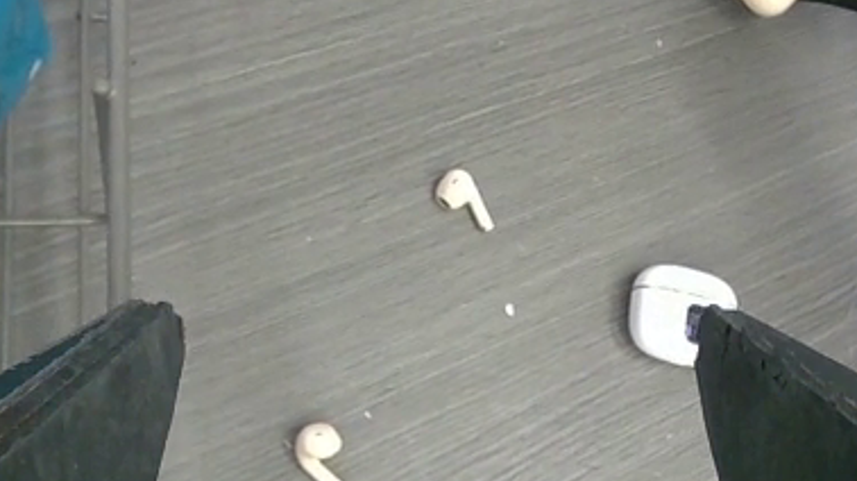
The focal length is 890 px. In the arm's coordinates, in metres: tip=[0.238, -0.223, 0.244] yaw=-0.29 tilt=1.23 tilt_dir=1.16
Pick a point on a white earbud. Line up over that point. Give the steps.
White earbud: pixel (316, 443)
Going straight down, the gripper lands at: (255, 441)
Error right in the picture ≈ 0.022 m
Error up in the picture ≈ -0.001 m
Picture right, in the arm's axes = (cos(yaw), sin(yaw)) = (cos(-0.29), sin(-0.29)) = (0.958, -0.286)
Picture up, in the arm's axes = (-sin(yaw), cos(yaw)) = (0.286, 0.958)
Move = error right · picture right + error up · picture up = 0.022 · (0.958, -0.286) + (-0.001) · (0.286, 0.958) = (0.021, -0.007) m
Goal = tip + move = (0.238, -0.223) + (0.021, -0.007) = (0.259, -0.230) m
Distance to move = √(0.021² + (-0.007)²) = 0.022 m
Lined up before the move (within 0.02 m)? 0.022 ≥ 0.02, so no
